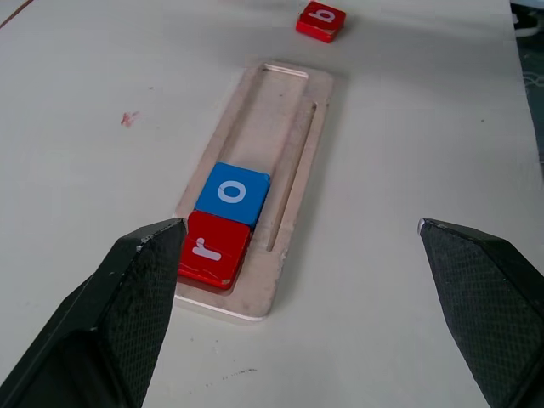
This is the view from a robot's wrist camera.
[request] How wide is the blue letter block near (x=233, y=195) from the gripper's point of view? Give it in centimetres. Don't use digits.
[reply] Three centimetres.
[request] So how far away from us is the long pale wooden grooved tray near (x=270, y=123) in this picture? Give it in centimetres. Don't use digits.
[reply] Twenty centimetres.
